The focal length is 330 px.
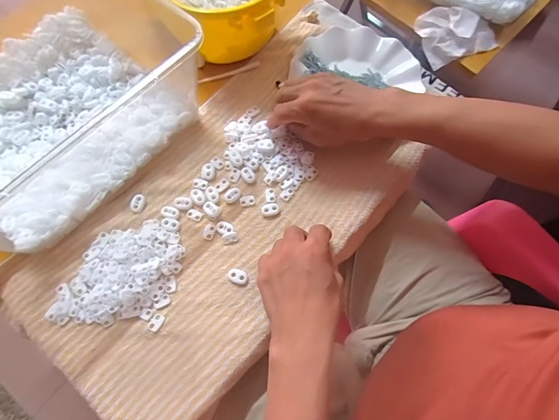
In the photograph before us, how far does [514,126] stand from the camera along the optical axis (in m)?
0.34

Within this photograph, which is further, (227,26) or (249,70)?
(249,70)

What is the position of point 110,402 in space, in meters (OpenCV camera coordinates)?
(-0.172, 0.195, 0.336)

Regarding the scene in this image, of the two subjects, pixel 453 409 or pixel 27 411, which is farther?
pixel 27 411

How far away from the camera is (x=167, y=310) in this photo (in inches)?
14.48

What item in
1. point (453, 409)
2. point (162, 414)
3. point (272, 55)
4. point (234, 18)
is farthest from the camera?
point (272, 55)

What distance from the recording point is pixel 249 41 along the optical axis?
0.43m

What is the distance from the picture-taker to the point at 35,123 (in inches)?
16.77

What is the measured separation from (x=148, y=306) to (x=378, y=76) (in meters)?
0.44

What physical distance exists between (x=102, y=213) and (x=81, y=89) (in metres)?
0.18

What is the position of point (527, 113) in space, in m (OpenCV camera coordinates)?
(0.256, -0.100, 0.341)

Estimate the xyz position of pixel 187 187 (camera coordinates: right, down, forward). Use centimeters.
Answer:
(-11.6, -2.9, 41.8)

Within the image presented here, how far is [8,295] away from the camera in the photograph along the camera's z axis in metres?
0.37

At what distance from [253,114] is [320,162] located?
0.377 feet

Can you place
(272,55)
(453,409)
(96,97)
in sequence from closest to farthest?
1. (453,409)
2. (96,97)
3. (272,55)

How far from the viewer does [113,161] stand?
396mm

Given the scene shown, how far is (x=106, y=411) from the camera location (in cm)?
33.3

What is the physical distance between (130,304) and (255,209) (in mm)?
176

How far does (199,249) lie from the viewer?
0.39m

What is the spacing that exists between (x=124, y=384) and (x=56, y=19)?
478 mm

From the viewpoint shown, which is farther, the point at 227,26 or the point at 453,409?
the point at 227,26

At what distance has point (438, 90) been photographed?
495 millimetres

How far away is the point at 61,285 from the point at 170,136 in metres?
0.21
